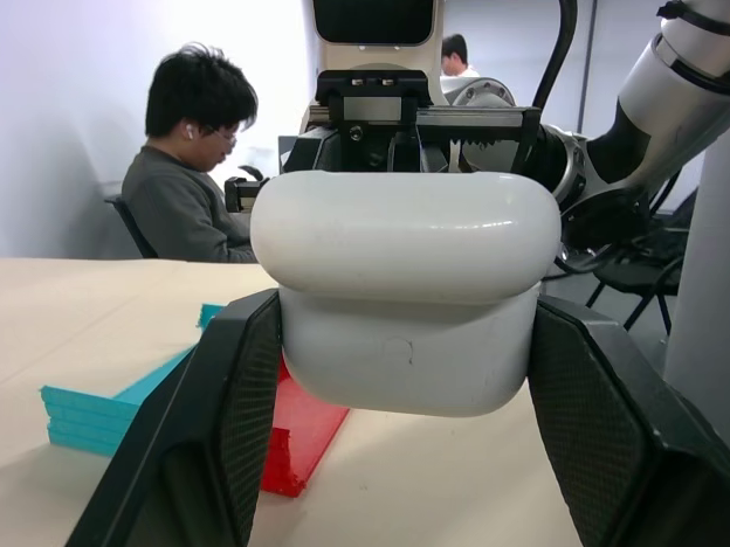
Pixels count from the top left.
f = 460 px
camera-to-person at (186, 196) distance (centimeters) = 90.0
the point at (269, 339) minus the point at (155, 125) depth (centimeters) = -85.7
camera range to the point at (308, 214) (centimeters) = 8.0
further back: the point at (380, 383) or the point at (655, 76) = point at (655, 76)
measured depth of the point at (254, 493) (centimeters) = 7.4
